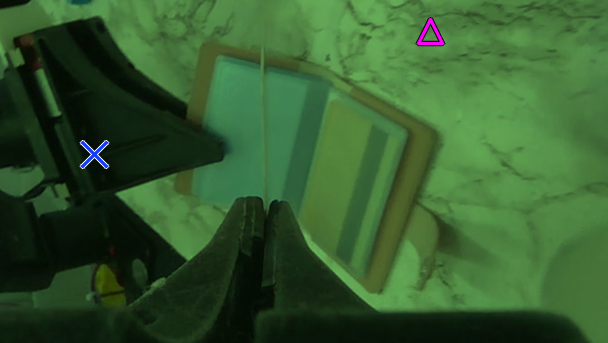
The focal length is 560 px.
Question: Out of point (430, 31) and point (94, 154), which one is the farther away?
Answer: point (94, 154)

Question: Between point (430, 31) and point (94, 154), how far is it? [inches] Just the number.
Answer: 7.9

